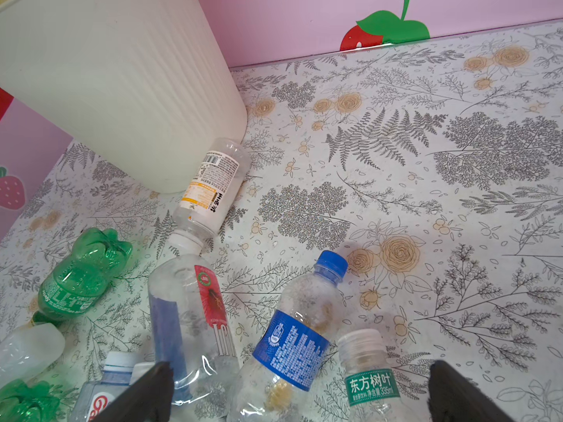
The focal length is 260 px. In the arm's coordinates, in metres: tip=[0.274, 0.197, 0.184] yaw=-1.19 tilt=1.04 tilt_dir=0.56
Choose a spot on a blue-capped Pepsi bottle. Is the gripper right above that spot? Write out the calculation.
Blue-capped Pepsi bottle: at (270, 397)
Where the gripper would land: (348, 388)
Error right in the image ~ -0.059 m
Error up in the image ~ -0.005 m
Image right, in the arm's axes = (cos(yaw), sin(yaw)) = (cos(-1.19), sin(-1.19)) = (0.372, -0.928)
Image up, in the arm's axes = (-sin(yaw), cos(yaw)) = (0.928, 0.372)
Move = error right * image right + error up * image up = -0.059 * (0.372, -0.928) + (-0.005) * (0.928, 0.372) = (-0.027, 0.053) m
Target = tip + move = (0.274, 0.197) + (-0.027, 0.053) = (0.247, 0.250) m
Length of the move = sqrt((-0.027)**2 + 0.053**2) = 0.059 m
Lined up (within 0.02 m)? 0.059 >= 0.02, so no
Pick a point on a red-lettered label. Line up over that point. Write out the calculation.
Red-lettered label: at (213, 304)
Where the gripper would land: (348, 388)
Error right in the image ~ -0.130 m
Error up in the image ~ 0.071 m
Image right, in the arm's axes = (cos(yaw), sin(yaw)) = (cos(-1.19), sin(-1.19)) = (0.372, -0.928)
Image up, in the arm's axes = (-sin(yaw), cos(yaw)) = (0.928, 0.372)
Move = error right * image right + error up * image up = -0.130 * (0.372, -0.928) + 0.071 * (0.928, 0.372) = (0.018, 0.147) m
Target = tip + move = (0.274, 0.197) + (0.018, 0.147) = (0.292, 0.344) m
Length of the move = sqrt(0.018**2 + 0.147**2) = 0.148 m
Lined up to begin with (within 0.02 m)? 0.148 >= 0.02, so no
